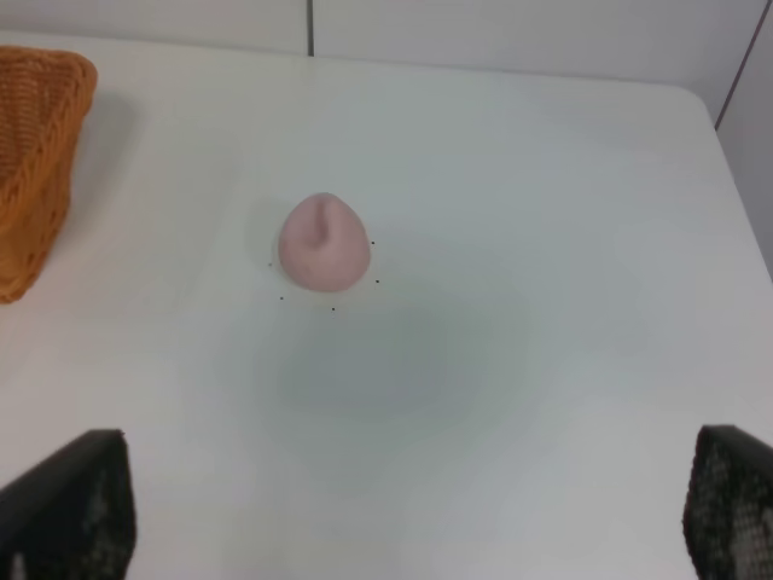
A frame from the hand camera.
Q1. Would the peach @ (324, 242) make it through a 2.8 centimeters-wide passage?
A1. No.

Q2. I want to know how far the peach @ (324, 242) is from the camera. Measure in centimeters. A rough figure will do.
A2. 49 centimeters.

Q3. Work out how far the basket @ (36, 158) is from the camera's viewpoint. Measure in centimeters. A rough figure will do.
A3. 45 centimeters.

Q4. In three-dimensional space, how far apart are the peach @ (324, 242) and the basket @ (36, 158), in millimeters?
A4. 181 millimeters.

